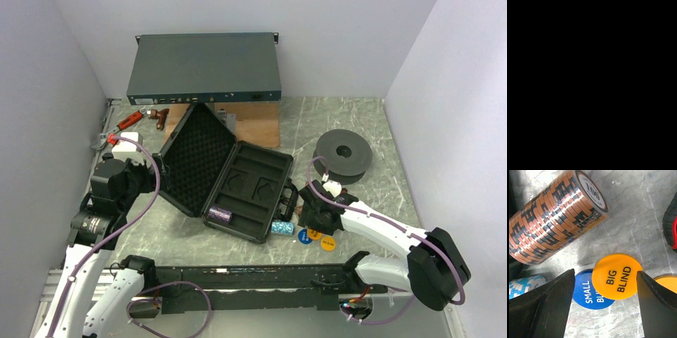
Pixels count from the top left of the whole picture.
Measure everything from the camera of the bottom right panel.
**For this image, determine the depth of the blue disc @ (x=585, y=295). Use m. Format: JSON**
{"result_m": 0.176}

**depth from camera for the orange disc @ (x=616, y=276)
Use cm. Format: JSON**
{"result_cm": 15.5}

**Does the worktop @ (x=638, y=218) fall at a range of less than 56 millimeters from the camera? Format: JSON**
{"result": false}

